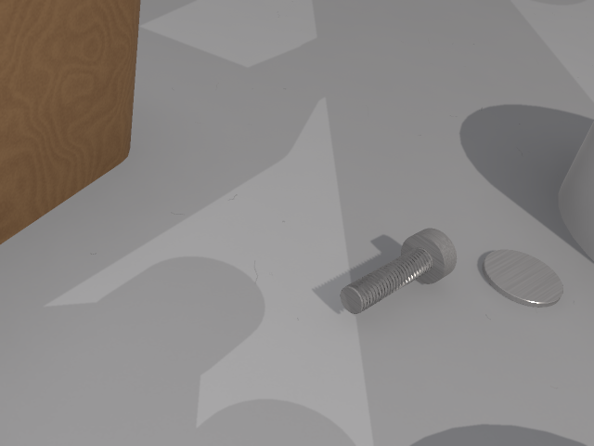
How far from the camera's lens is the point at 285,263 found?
0.200 m

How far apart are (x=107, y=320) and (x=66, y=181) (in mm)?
51

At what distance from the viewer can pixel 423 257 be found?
0.650 feet

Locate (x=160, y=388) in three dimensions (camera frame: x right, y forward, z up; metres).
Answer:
(-0.031, 0.155, -0.037)

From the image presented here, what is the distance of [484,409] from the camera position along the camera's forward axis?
0.170m

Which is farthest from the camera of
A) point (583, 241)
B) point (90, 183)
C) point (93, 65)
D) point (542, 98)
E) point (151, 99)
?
point (542, 98)

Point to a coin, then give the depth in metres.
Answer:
(522, 278), 0.215 metres

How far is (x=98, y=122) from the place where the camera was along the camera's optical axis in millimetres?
203

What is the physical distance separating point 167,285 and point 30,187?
4.5 centimetres

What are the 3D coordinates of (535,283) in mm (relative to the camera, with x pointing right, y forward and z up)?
(74, 214, -19)

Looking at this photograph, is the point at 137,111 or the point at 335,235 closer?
the point at 335,235

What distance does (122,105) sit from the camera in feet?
0.694

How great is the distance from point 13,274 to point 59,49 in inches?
2.27

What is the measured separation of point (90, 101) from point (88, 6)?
28 millimetres

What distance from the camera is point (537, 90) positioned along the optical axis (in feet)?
1.164

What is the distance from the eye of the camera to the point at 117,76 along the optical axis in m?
0.203

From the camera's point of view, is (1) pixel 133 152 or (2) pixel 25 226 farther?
(1) pixel 133 152

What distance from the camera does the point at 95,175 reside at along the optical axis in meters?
0.213
